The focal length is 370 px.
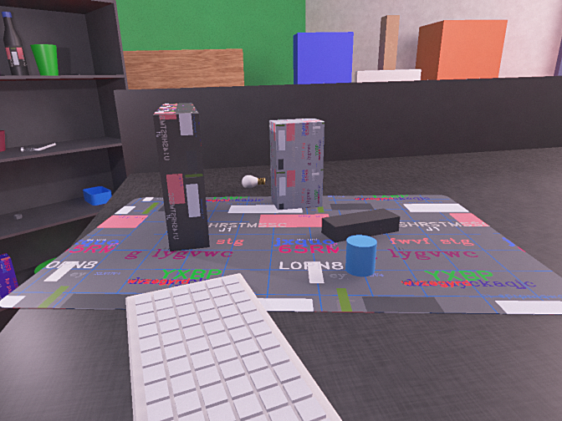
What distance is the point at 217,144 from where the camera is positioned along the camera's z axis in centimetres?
104.1

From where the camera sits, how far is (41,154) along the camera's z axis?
1315 mm

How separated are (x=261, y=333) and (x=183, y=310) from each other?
8.6cm

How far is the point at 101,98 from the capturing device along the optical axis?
167.6 centimetres

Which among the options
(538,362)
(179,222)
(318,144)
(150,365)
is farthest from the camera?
(318,144)

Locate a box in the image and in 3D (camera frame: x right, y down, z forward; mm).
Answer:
(181,175), at (-135, -47, 496)

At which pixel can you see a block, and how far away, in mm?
[360,224], 557 mm

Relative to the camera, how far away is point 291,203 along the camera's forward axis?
695mm

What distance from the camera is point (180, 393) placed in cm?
26.4

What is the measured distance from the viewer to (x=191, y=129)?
1.577 feet

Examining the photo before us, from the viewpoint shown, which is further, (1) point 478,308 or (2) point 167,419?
(1) point 478,308

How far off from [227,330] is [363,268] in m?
0.192

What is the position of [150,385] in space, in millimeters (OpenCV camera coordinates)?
(-96, 130, 269)

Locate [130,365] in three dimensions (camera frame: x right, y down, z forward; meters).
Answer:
(-0.122, 0.126, 0.294)

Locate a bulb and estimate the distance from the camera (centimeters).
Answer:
[252,181], 82.5 centimeters

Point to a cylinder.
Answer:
(360, 256)

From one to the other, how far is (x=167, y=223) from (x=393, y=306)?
1.024 feet

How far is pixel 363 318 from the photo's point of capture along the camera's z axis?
0.377 metres

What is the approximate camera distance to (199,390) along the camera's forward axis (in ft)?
0.883

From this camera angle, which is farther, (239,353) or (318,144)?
(318,144)

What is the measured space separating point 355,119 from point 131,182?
2.140 ft
